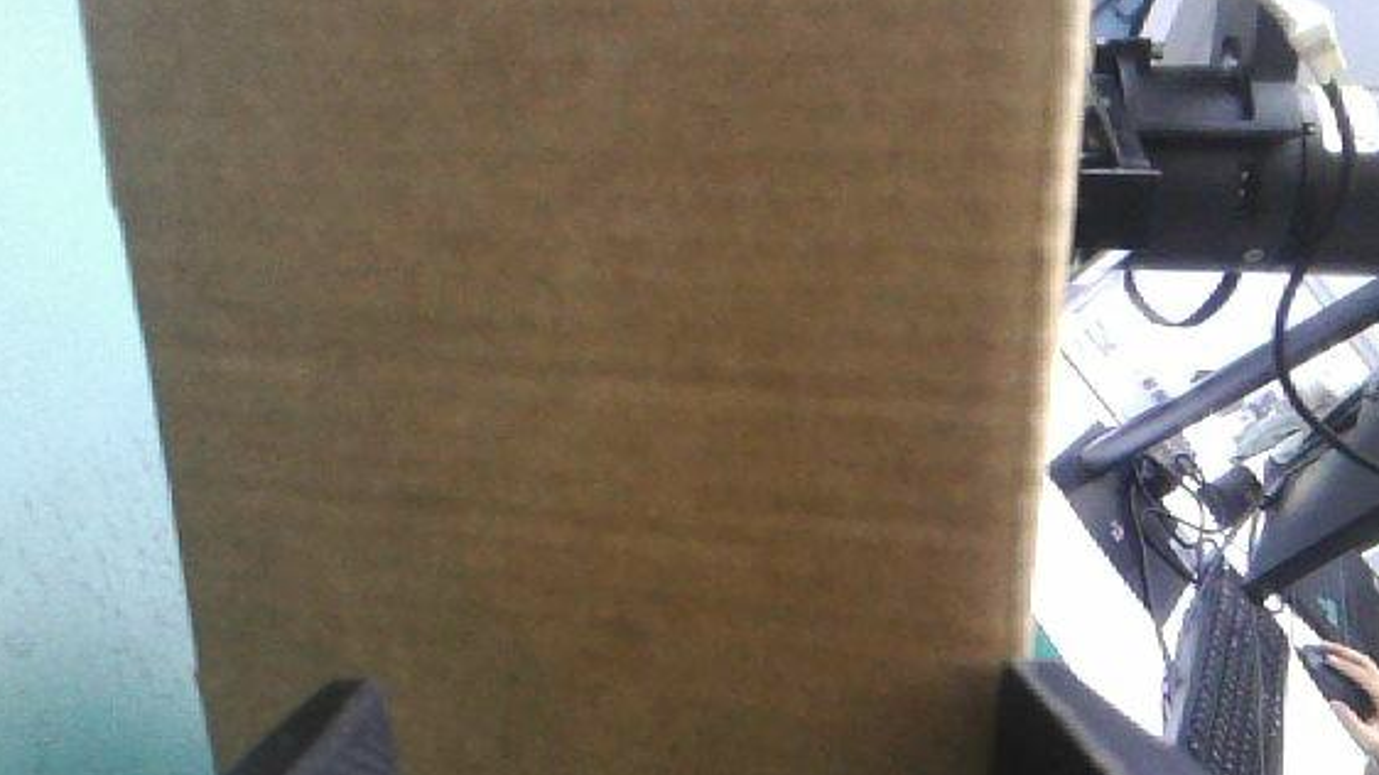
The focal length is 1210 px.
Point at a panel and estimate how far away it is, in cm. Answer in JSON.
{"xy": [597, 403], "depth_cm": 11.5}
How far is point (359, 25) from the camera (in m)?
0.109
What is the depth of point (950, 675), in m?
0.116
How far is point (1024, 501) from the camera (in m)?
0.109
